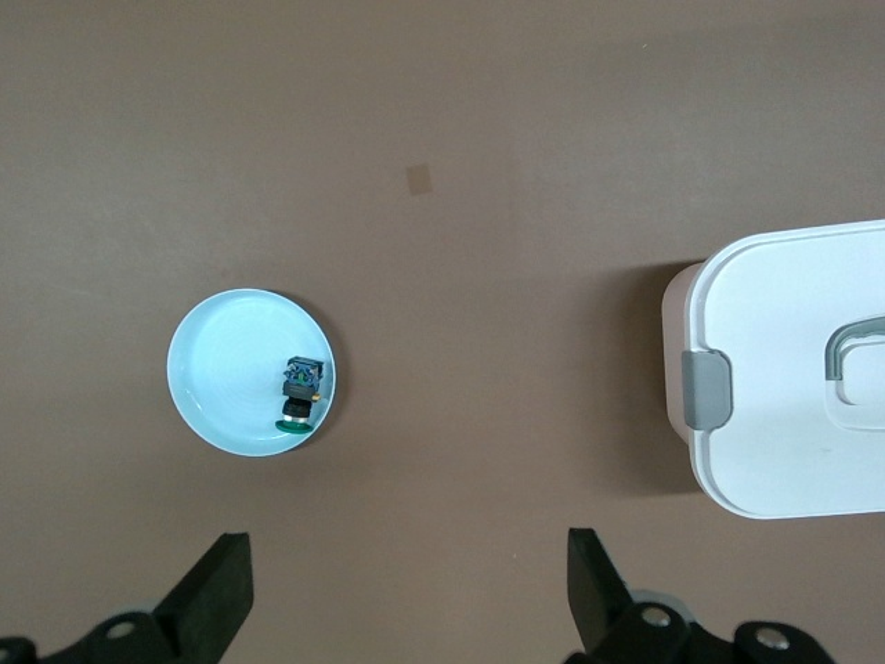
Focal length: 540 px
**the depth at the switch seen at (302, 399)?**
57.4cm

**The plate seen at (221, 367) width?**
18.6cm

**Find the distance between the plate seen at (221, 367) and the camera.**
59.3cm

